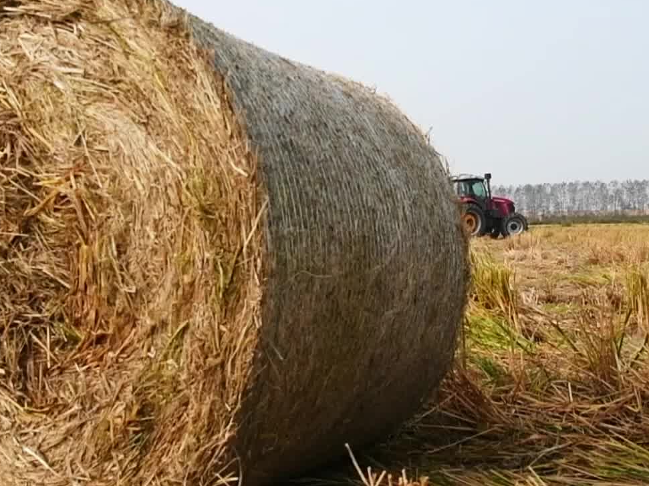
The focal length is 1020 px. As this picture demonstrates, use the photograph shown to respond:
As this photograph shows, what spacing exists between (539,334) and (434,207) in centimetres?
281

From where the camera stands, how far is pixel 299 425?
3.04 metres

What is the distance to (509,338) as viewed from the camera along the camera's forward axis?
5.97 m

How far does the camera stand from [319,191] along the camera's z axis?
298cm

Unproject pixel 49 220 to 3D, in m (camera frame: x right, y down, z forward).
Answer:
(-0.87, -0.07, 3.31)

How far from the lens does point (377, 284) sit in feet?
10.6

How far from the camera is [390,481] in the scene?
87.2 inches

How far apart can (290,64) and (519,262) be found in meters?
9.69

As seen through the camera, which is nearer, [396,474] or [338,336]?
[338,336]

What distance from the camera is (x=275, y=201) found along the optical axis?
275 cm

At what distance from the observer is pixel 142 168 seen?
3.03 m

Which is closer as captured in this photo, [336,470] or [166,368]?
[166,368]

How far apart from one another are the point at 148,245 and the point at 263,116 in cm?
50

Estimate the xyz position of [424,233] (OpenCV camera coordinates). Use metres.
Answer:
(0.36, -0.03, 3.64)

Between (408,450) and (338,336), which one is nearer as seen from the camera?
(338,336)

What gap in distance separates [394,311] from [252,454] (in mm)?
761

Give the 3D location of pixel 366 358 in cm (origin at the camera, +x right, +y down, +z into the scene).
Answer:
(14, 37, 327)

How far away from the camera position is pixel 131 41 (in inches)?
120

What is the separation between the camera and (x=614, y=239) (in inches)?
693

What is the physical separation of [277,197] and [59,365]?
994 millimetres

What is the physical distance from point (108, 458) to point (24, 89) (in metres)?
1.22
